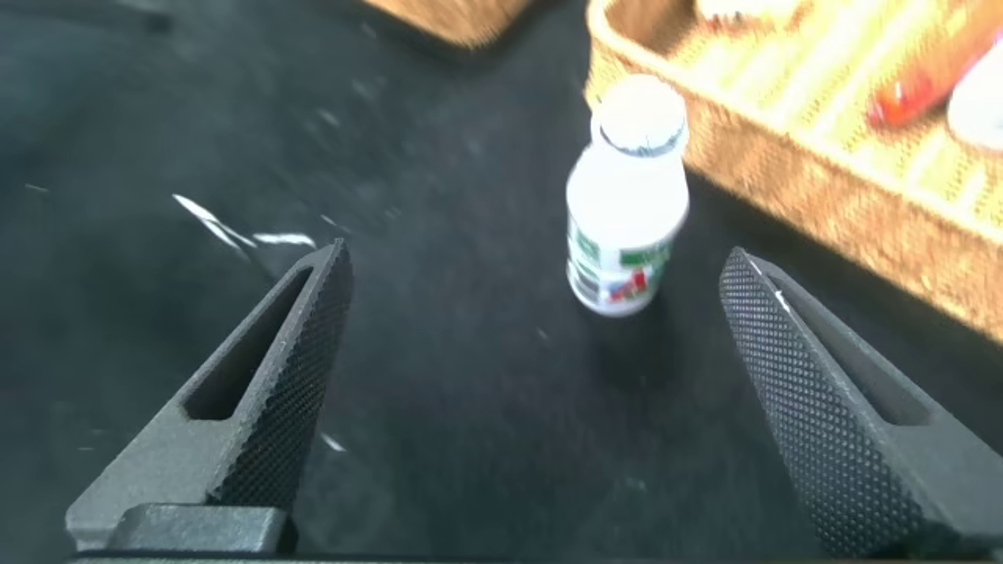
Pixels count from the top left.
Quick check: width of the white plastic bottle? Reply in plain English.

roughly 49 mm

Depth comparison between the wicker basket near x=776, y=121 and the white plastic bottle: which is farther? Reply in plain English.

The wicker basket lies farther out.

